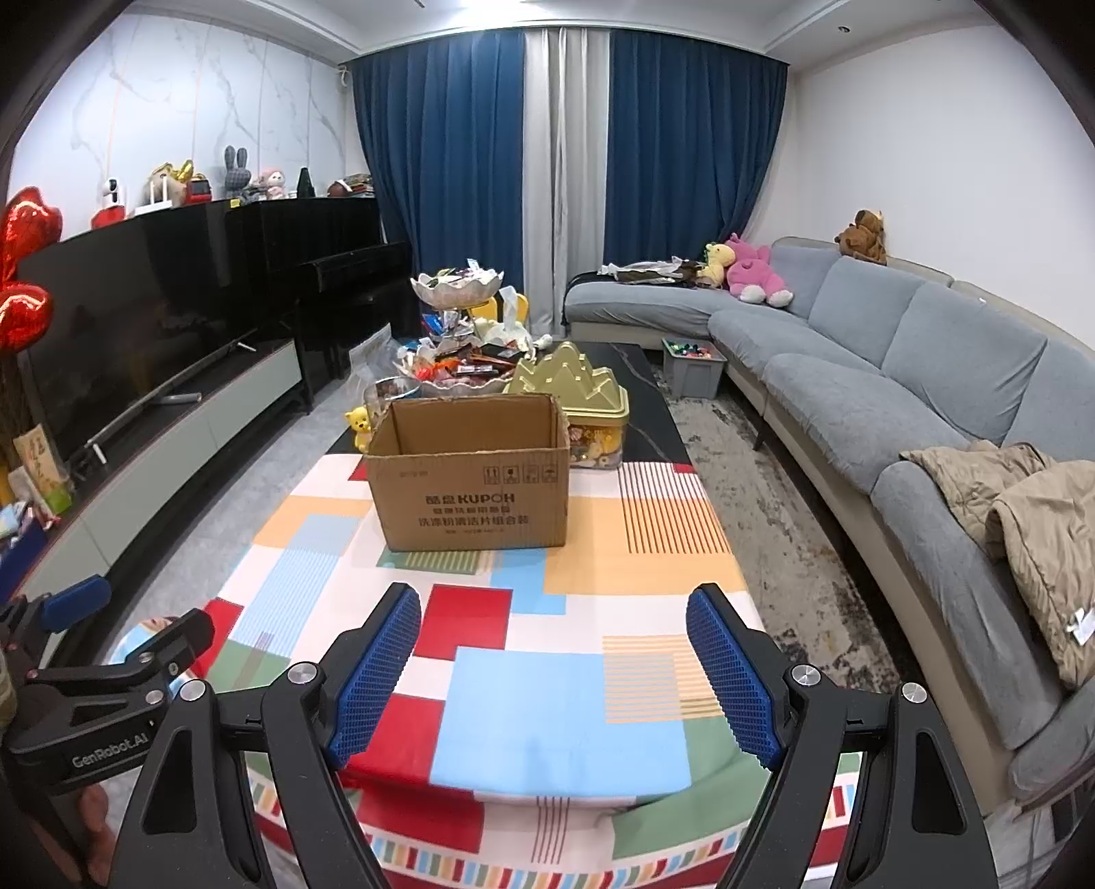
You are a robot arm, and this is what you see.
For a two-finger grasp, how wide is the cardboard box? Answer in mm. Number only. 230
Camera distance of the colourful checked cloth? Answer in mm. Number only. 321
